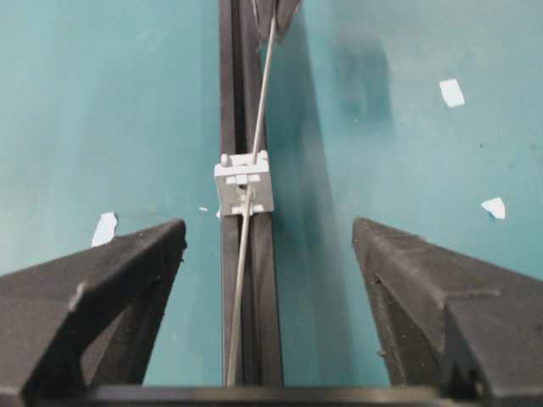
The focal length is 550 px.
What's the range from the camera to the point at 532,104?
~11.2 in

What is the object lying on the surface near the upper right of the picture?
A small, flat white scrap

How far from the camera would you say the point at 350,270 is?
~9.4 in

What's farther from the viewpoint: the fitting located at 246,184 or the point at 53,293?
the fitting located at 246,184

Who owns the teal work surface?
The photo cannot show this.

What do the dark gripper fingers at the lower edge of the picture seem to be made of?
They seem to be made of dark plastic.

